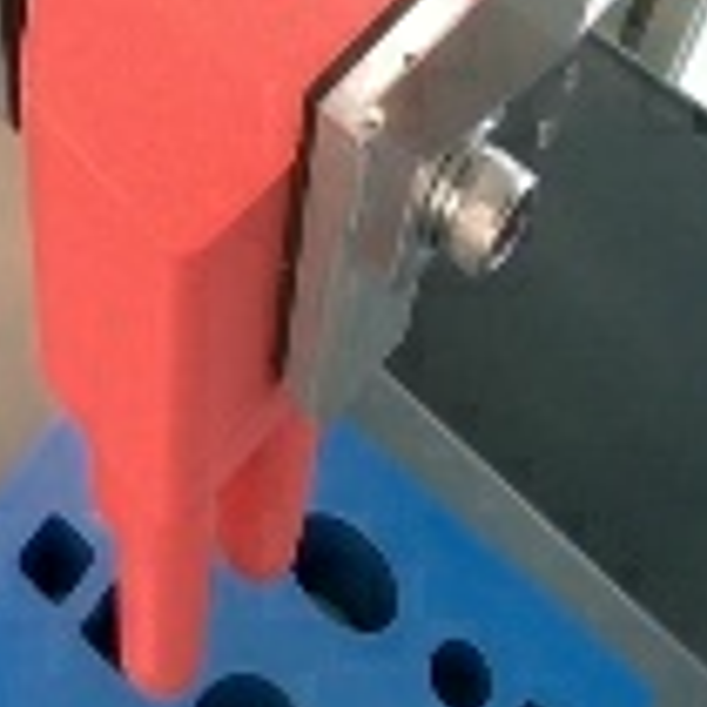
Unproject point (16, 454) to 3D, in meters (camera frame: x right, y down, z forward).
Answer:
(-0.150, 0.034, 0.453)

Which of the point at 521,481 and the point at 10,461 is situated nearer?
the point at 10,461

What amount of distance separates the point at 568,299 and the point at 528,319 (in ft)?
0.064

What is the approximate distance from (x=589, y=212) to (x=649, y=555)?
4.60 inches

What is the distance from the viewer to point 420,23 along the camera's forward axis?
0.117 metres

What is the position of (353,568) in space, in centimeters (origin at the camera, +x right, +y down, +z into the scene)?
(-0.1, 6.6, 43.3)

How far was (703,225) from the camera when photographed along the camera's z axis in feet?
1.356

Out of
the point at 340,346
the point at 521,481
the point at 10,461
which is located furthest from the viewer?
the point at 521,481

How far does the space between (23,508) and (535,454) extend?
22.6cm

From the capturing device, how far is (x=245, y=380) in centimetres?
13.1

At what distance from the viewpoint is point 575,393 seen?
1.525 ft

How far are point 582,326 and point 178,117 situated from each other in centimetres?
35.6

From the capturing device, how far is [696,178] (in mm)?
409

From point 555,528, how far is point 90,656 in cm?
22.1

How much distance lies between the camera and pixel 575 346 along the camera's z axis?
0.457 meters

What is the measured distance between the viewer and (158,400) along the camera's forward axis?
124 millimetres

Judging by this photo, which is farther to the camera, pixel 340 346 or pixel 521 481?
pixel 521 481

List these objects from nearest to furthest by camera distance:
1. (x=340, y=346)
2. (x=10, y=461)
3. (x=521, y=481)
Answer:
(x=340, y=346) → (x=10, y=461) → (x=521, y=481)

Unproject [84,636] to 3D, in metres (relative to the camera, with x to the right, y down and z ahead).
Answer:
(-0.098, 0.078, 0.374)

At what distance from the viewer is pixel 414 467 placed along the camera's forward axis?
1.611 ft

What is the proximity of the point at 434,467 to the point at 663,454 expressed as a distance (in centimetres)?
9.5

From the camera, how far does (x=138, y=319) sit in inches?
4.67
